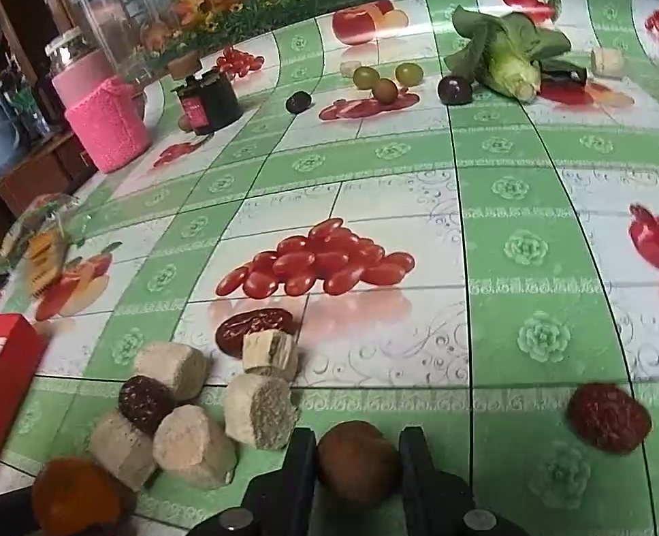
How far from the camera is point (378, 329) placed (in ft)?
0.523

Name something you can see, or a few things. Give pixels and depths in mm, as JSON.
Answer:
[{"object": "loose red date", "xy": [608, 417], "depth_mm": 93}, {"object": "mandarin", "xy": [77, 497], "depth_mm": 107}, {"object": "brown kiwi", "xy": [357, 463], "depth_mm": 104}]

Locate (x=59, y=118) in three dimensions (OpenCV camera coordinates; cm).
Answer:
(-95.5, -57.3, 120.4)

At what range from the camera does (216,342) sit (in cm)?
16.5

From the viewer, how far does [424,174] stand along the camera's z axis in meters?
0.234

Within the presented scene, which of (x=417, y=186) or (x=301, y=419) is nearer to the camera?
(x=301, y=419)

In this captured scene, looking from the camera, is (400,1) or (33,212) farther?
(400,1)

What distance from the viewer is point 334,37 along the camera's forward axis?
466mm

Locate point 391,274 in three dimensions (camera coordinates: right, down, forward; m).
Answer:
(0.026, 0.002, 0.180)

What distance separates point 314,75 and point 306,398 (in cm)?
42.2

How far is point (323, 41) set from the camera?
1.550ft

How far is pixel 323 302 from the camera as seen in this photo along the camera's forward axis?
0.586 feet

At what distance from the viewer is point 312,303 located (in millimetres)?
180

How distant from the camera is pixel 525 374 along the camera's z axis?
12.7cm

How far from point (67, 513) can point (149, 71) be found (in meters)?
1.427

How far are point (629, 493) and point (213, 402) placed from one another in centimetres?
15.3

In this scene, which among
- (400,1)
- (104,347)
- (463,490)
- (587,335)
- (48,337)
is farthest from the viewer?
(400,1)

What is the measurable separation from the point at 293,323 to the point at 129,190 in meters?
0.291
